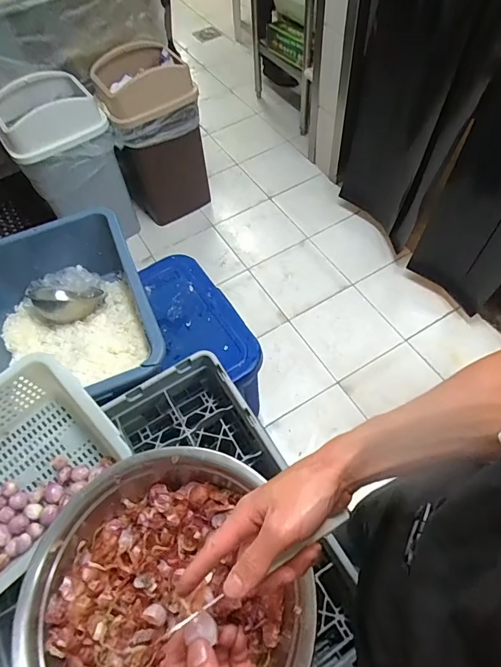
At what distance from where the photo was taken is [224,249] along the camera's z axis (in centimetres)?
181.2

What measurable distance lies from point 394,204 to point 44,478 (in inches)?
66.03

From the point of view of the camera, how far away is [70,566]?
0.53 metres

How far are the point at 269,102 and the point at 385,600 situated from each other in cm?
256.2

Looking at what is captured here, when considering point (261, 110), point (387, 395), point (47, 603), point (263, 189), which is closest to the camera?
point (47, 603)

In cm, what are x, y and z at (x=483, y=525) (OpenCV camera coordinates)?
(15.8, 13.1, 28.2)

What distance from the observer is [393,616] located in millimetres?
339

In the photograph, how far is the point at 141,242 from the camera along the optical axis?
73.34 inches

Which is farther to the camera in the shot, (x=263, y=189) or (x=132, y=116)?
(x=263, y=189)

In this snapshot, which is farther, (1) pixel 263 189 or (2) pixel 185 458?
(1) pixel 263 189

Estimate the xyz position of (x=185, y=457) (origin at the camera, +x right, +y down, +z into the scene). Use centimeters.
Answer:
(-8.6, 16.6, 55.5)

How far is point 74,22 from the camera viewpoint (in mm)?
1375

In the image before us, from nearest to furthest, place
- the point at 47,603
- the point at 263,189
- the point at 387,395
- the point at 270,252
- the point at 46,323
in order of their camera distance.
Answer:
the point at 47,603
the point at 46,323
the point at 387,395
the point at 270,252
the point at 263,189

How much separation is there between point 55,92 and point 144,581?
162.1 cm

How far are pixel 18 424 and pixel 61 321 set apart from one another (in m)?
0.39

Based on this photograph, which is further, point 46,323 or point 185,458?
point 46,323

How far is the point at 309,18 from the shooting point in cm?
183.2

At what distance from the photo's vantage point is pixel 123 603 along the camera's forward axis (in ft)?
1.67

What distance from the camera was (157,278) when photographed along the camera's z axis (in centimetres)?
114.8

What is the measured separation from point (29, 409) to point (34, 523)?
0.17 meters

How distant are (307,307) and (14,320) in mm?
1006

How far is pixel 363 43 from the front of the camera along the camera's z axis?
1.52 m

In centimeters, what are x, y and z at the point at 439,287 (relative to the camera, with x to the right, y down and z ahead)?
(69.4, -16.9, 152.8)
